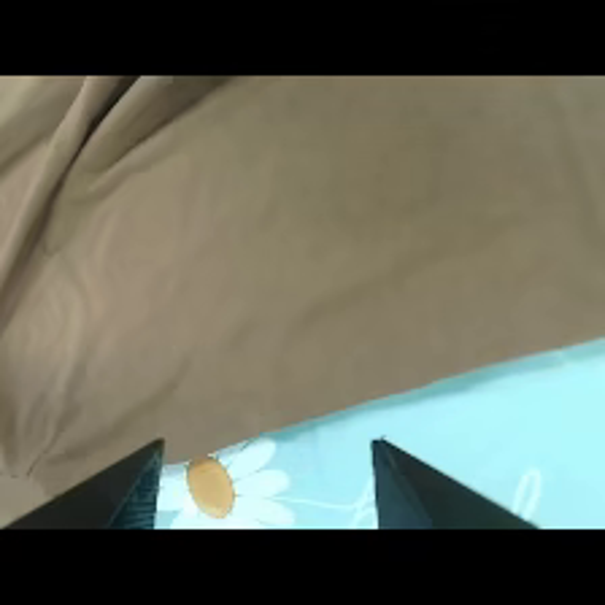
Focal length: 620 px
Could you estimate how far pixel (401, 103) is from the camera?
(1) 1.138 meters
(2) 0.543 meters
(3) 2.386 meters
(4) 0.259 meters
4
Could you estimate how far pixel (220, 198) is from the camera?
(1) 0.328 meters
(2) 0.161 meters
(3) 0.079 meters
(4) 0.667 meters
1
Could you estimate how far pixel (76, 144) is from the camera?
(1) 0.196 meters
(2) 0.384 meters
2
